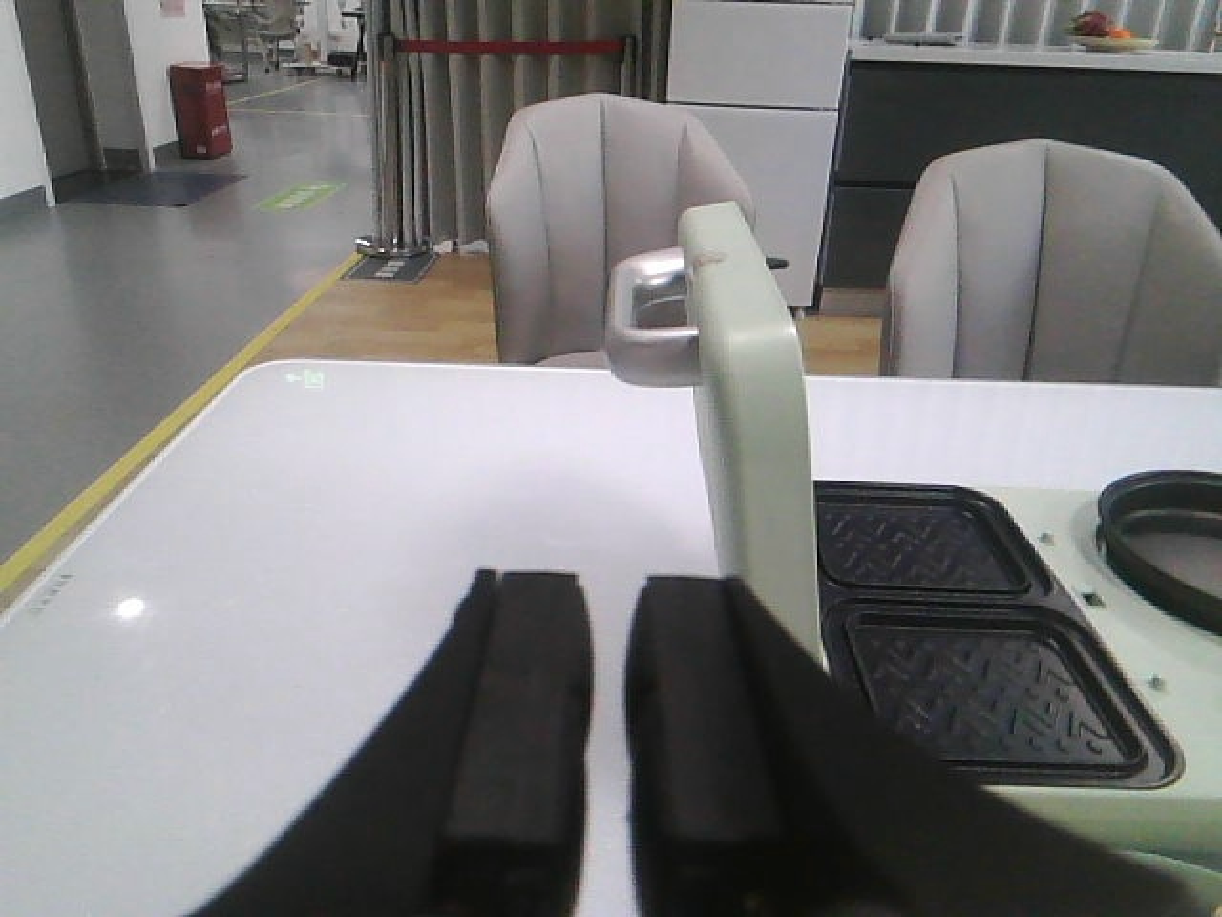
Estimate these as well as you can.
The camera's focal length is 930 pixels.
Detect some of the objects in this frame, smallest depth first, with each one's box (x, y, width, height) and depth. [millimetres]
1. round black pan: [1098, 470, 124, 164], 557 mm
2. beige chair: [882, 139, 340, 247], 1357 mm
3. beige chair: [487, 94, 267, 271], 1697 mm

